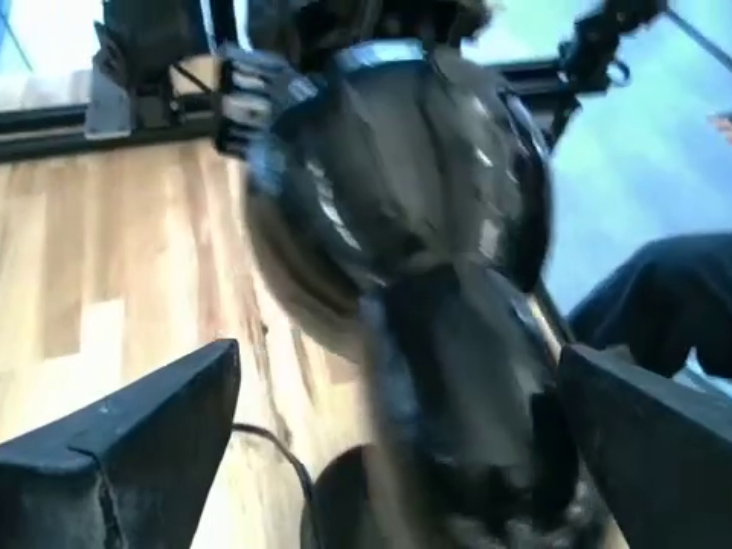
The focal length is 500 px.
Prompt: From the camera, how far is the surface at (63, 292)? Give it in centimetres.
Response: 47.1 cm

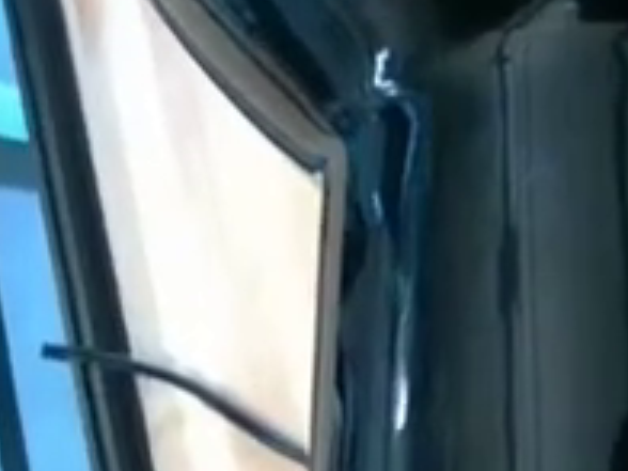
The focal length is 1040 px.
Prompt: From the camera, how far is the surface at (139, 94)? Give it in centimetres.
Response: 54.2 cm

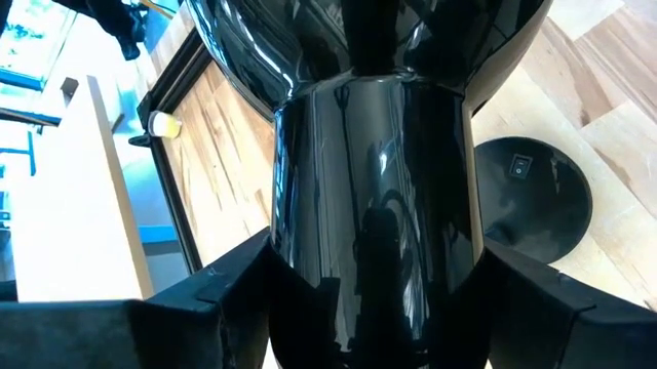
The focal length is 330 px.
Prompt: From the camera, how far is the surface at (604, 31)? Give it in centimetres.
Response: 29.6 cm

